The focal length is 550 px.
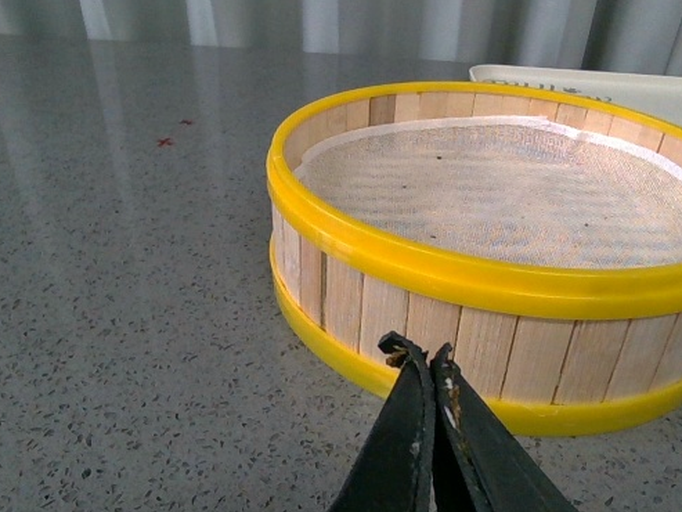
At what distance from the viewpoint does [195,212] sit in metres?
0.327

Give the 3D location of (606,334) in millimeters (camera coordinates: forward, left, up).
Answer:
(168, -83, -25)

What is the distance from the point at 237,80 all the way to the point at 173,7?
0.704 feet

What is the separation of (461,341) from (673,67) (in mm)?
688

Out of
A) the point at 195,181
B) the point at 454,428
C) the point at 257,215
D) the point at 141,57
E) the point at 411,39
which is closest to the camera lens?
the point at 454,428

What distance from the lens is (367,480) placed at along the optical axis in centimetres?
6.8

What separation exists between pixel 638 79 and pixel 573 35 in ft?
0.346

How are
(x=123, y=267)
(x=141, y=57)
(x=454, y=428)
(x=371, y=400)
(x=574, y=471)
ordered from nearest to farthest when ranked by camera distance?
(x=454, y=428) < (x=574, y=471) < (x=371, y=400) < (x=123, y=267) < (x=141, y=57)

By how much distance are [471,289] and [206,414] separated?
0.104 m

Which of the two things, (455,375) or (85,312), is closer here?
(455,375)

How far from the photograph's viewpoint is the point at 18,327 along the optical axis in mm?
236

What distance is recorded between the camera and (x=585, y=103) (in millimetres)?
322

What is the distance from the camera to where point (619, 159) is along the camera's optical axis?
0.313 m

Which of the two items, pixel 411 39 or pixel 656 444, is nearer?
pixel 656 444

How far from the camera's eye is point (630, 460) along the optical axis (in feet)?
0.603

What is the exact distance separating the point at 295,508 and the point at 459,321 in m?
0.076

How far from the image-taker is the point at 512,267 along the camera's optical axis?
0.533ft

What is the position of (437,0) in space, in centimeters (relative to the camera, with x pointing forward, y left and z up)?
(68.9, -12.2, 32.1)

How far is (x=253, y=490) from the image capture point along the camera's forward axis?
0.172 meters

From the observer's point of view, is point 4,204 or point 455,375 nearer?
point 455,375

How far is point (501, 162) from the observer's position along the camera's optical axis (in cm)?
33.4

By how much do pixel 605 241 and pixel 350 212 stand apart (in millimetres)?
122

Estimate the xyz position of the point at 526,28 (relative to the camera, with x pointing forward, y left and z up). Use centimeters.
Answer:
(70.1, -24.0, 29.4)
